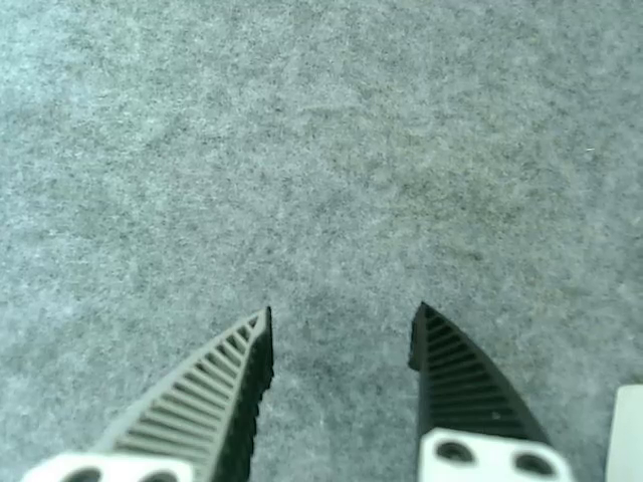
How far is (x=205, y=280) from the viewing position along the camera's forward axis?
0.17 meters

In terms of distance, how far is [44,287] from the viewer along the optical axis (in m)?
0.17

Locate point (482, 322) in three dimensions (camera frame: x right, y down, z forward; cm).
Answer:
(6.3, 3.2, 17.7)

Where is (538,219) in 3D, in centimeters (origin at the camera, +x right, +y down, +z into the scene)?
(9.1, -0.9, 19.1)

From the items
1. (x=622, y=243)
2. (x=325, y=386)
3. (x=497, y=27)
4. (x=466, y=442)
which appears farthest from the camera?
(x=497, y=27)

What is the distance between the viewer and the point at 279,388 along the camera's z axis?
0.16 metres

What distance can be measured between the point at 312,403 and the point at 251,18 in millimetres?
167

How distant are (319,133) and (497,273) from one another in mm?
93

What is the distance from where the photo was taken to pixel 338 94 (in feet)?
0.65

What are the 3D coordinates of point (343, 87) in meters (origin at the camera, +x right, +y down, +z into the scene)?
(0.010, -0.067, 0.200)

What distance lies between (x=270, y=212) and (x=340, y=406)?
0.08 m

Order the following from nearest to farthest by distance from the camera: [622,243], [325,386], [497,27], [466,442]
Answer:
[466,442]
[325,386]
[622,243]
[497,27]

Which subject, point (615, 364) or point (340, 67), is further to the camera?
point (340, 67)

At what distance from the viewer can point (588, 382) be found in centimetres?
17.4

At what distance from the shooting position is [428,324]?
11.2 centimetres

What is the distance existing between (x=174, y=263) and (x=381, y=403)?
0.09 meters

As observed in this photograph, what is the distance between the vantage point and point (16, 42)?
0.19 metres

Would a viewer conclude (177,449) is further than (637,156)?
No

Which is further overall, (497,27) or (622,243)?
(497,27)

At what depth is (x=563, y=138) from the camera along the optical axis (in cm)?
20.3

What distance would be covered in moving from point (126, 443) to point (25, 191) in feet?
0.44

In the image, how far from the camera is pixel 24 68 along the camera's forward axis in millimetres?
189
